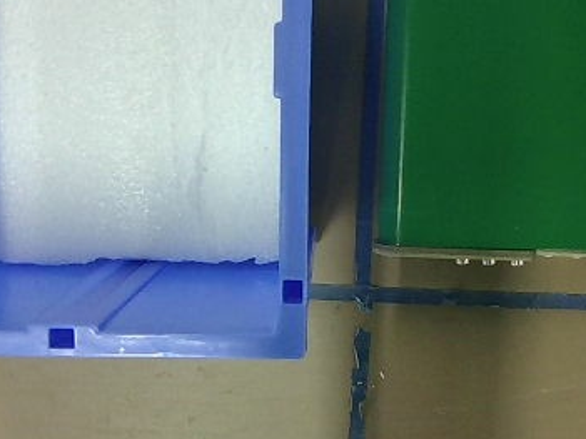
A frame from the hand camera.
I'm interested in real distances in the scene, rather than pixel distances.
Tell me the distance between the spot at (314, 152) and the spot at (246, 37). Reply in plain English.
The straight-line distance between the spot at (314, 152) and the spot at (246, 37) is 7.8 cm.
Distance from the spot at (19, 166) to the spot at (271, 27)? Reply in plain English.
The real-world distance between the spot at (271, 27) and the spot at (19, 166) is approximately 15.4 cm.
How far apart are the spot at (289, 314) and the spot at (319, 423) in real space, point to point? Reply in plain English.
The straight-line distance between the spot at (289, 314) and the spot at (319, 423) is 17.7 cm.
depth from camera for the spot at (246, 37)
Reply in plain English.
The spot at (246, 37) has a depth from the camera of 41.6 cm.
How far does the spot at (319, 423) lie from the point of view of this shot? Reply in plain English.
Relative to the camera, the spot at (319, 423) sits at a depth of 47.8 cm.
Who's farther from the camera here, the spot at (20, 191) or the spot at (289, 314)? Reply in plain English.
From the camera's viewpoint, the farther of the spot at (20, 191) and the spot at (289, 314) is the spot at (20, 191).
